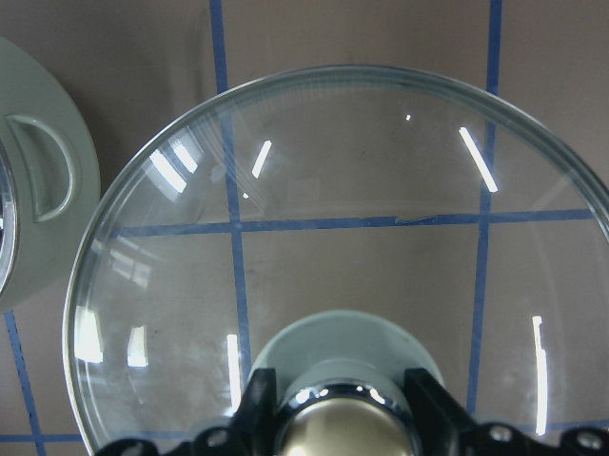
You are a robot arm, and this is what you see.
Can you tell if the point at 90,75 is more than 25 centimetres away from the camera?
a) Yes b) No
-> a)
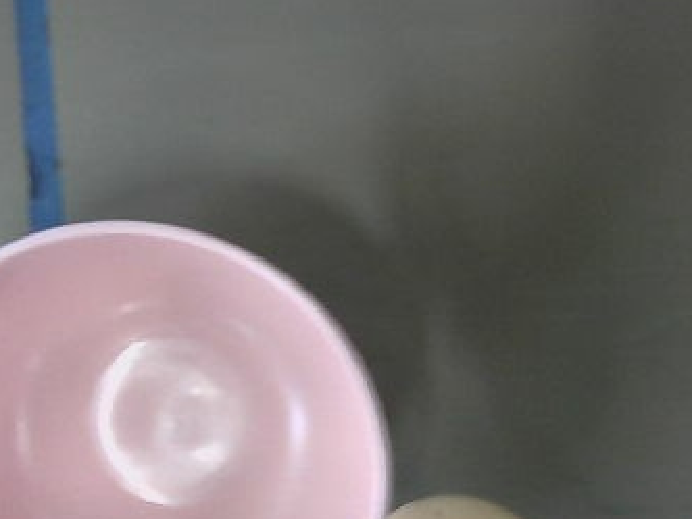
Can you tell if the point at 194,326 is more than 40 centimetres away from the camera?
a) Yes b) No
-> b)
